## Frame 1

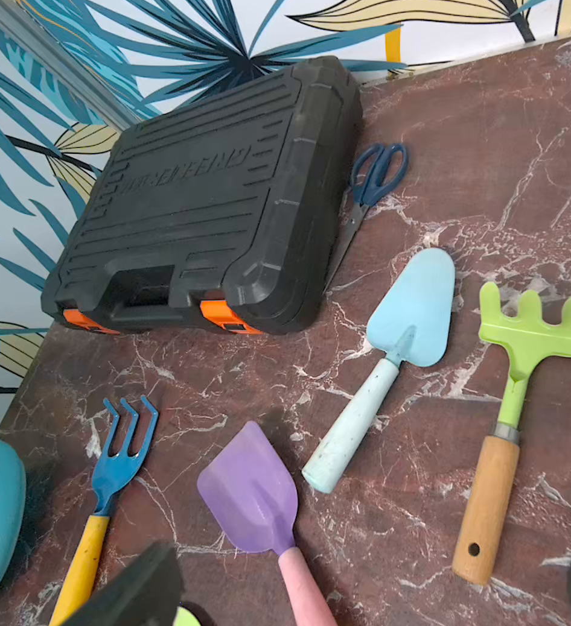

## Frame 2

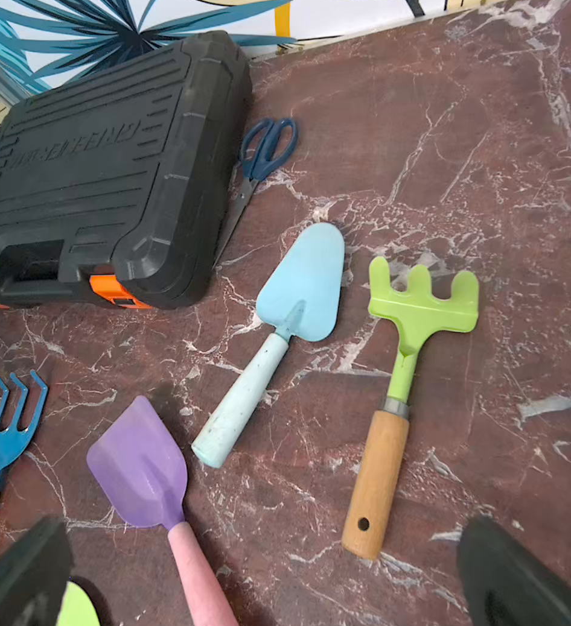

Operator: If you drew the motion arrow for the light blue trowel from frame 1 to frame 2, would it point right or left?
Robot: Left.
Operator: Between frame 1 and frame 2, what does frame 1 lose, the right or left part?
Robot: Right.
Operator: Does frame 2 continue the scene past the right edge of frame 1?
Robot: Yes.
